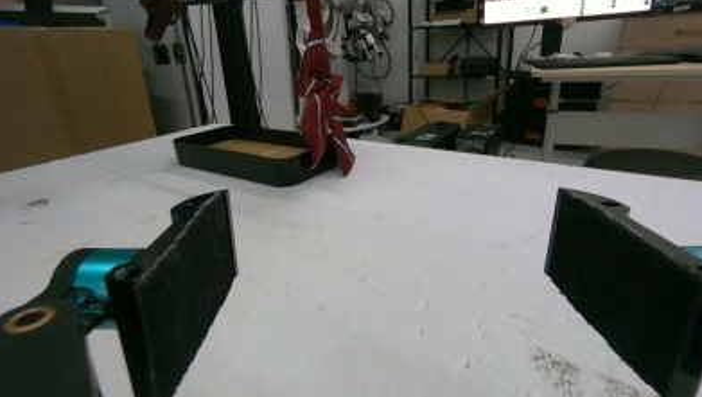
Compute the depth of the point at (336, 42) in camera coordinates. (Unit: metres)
around 3.053 metres
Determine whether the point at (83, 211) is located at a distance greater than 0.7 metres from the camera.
no
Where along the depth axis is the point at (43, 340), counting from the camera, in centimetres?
around 4.9 centimetres
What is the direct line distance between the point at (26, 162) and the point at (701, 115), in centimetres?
around 271.2 centimetres
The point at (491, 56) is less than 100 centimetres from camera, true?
no
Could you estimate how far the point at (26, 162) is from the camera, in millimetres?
around 1611 millimetres
